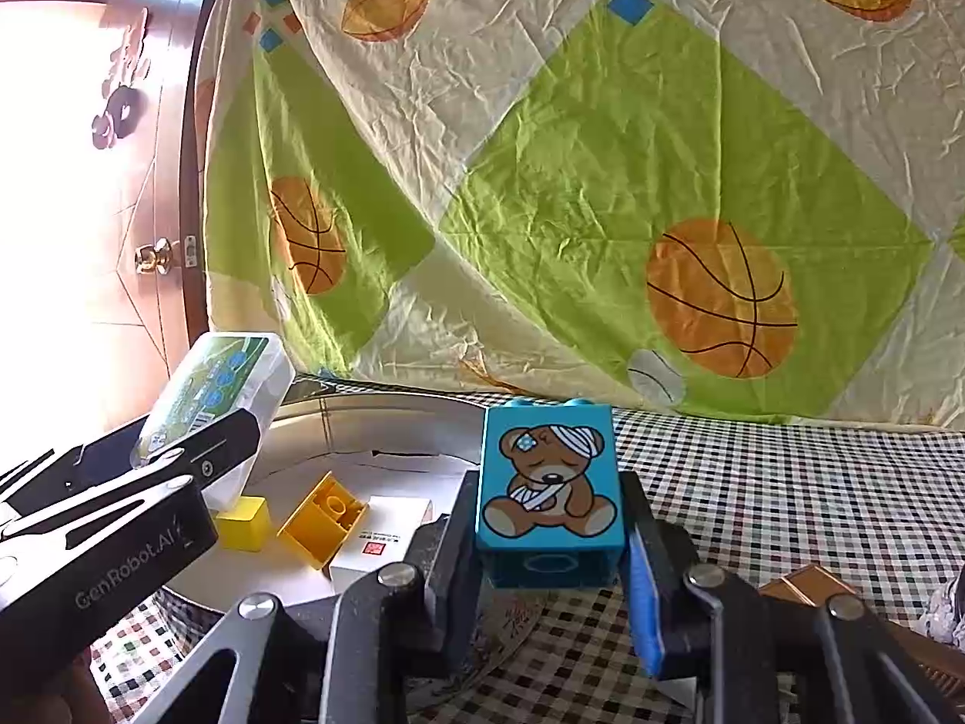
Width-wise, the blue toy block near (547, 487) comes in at 31 mm.
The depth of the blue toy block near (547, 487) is 102 mm.
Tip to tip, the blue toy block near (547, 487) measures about 45 mm.
